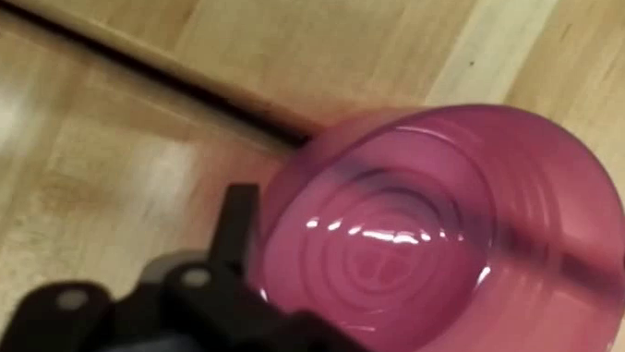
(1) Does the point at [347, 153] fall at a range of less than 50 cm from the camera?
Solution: yes
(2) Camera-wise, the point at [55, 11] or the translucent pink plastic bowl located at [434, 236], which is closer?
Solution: point at [55, 11]
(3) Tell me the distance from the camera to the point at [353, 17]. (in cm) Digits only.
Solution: 20.1
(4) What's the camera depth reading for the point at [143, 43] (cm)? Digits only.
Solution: 18.7
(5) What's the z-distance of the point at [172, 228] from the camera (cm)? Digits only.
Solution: 20.7
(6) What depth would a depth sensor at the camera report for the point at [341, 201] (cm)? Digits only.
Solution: 21.2
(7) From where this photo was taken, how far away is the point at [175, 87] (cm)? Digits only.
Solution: 19.9
